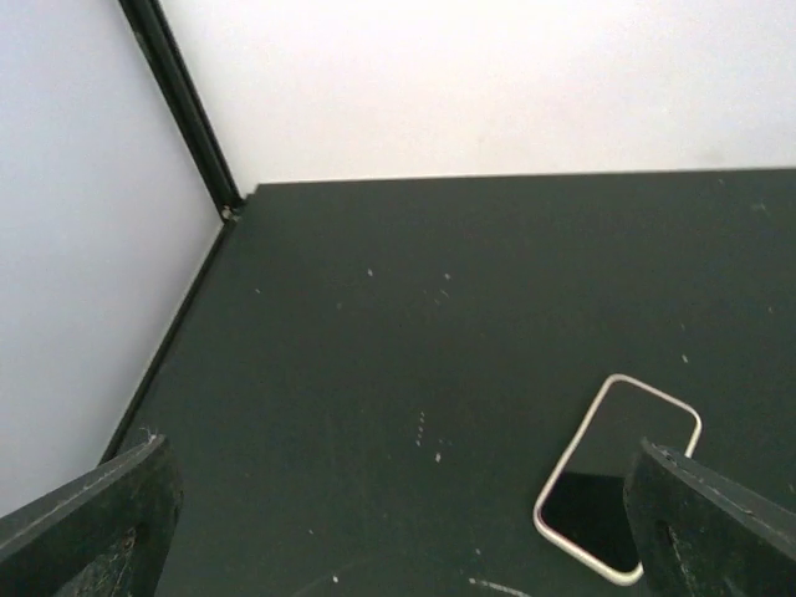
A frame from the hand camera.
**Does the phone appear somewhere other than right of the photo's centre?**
No

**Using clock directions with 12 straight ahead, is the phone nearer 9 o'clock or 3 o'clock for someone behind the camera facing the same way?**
3 o'clock

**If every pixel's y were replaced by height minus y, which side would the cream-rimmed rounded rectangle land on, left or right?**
Right

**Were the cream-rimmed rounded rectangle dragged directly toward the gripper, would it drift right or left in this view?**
Left

